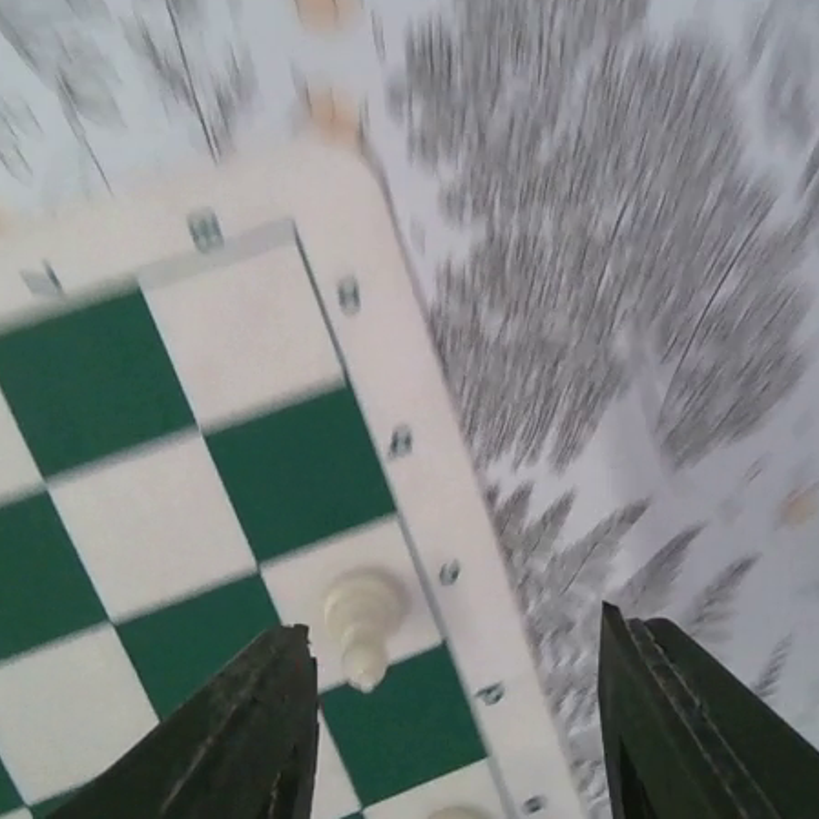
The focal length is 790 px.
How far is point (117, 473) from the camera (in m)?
0.183
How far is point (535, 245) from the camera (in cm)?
19.3
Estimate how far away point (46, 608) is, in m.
0.185
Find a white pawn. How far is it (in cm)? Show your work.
Location: (362, 608)
Edge pixels: (344, 670), (376, 571)
Span in the image = √((376 - 344)² + (670 - 571)²) = 104 px
Physical span ≈ 2.7 cm
Distance = focal length × physical span / span in the image = 790 × 2.7 / 104 = 20.5 cm
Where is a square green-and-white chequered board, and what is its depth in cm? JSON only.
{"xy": [22, 495], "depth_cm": 17.9}
